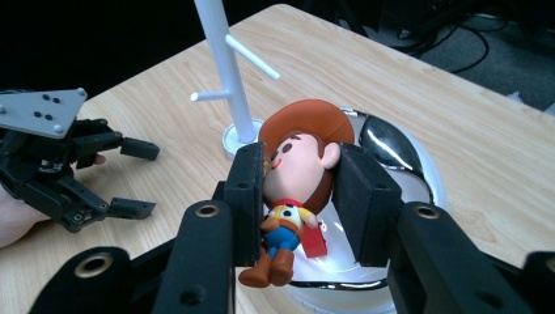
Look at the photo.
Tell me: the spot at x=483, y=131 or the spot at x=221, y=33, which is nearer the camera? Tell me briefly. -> Going with the spot at x=221, y=33.
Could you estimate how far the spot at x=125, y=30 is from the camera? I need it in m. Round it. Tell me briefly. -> Close to 0.71 meters.
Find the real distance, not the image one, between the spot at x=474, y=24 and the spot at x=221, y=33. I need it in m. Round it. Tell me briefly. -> Roughly 1.75 meters.
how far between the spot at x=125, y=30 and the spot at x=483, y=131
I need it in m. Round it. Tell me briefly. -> Just about 0.78 meters.
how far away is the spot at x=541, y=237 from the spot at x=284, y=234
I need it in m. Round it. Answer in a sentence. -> I'd say 0.26 meters.
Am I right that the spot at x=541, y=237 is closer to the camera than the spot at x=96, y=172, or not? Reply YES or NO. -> YES
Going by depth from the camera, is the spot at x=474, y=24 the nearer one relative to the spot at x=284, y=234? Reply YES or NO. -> NO
